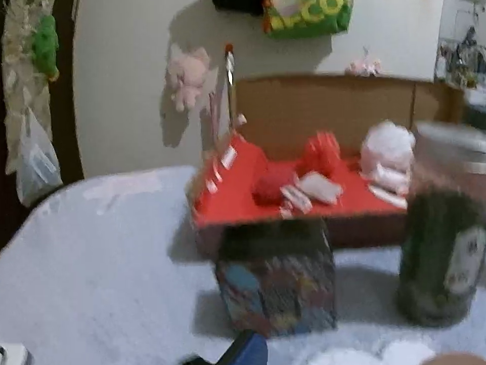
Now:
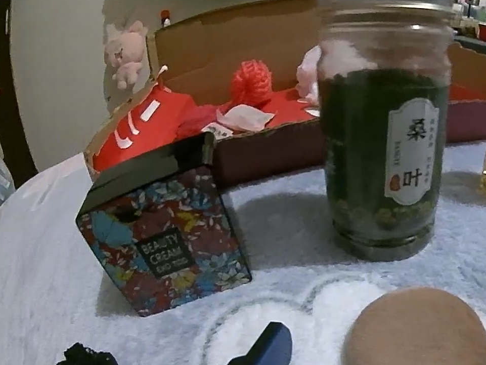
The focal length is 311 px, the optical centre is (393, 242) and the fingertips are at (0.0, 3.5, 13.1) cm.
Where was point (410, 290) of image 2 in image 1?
[451, 352]
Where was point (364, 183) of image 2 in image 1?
[430, 275]
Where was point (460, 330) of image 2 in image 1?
out of view
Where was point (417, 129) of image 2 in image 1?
[472, 244]
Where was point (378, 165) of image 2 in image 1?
[441, 265]
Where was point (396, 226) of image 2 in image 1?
[446, 306]
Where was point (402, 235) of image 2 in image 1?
[449, 312]
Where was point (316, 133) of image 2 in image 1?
[389, 224]
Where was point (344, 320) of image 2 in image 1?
out of view
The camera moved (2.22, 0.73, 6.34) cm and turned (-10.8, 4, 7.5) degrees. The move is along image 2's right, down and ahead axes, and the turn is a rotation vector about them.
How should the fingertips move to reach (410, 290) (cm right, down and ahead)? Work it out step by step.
Match in image 1: (451, 352)
Lens distortion: too large to triangulate
Estimated depth ≈ 12.5 cm
Right of the camera = (x - centre x) * depth / focal length = (410 - 393) * 12.5 / 311 = 0.7 cm
Down from the camera = (y - centre y) * depth / focal length = (290 - 242) * 12.5 / 311 = 1.9 cm
Offset = (right, down, depth) - fingertips = (0.7, 1.9, 12.5) - (0.0, 3.5, 13.1) = (0.7, -1.6, -0.6) cm
Would the fingertips close on that exact spot? maybe
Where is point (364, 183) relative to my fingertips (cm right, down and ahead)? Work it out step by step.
Match in image 1: (430, 275)
Lens distortion: small
Corrected for the turn = (430, 275) rotated by (10.8, -4, -7.5) degrees = (408, 213)
Parallax in x = 408 - 364 = 44 px
Pixels from centre = 408 - 393 = 15 px
Depth = (focal length * move right - pixels from centre * move ahead) / parallax = (311 * 2.22 - 15 * 6.34) / 44 = (690.42 - 95.1) / 44 = 595.32 / 44 = 13.5 cm
Right of the camera = (x - centre x) * depth / focal length = (364 - 393) * 13.5 / 311 = -1.3 cm
Down from the camera = (y - centre y) * depth / focal length = (183 - 242) * 13.5 / 311 = -2.6 cm
Offset = (right, down, depth) - fingertips = (-1.3, -2.6, 13.5) - (0.0, 3.5, 13.1) = (-1.3, -6.1, 0.4) cm
Would the fingertips close on that exact spot? no
